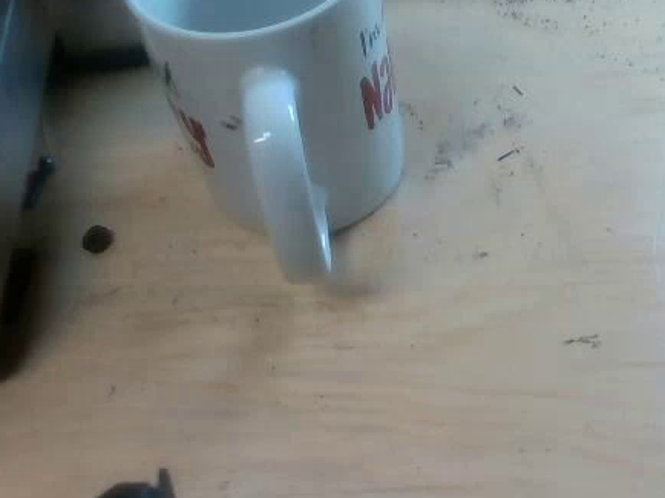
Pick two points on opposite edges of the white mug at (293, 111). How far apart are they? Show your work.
True size ~ 7.6 cm
Opposite edges: (182, 129), (394, 96)
Size in the image = sqrt((394 - 182)**2 + (129 - 96)**2) = 215 px
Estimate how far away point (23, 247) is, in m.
0.369
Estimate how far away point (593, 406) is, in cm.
31.1
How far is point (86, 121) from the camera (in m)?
0.405
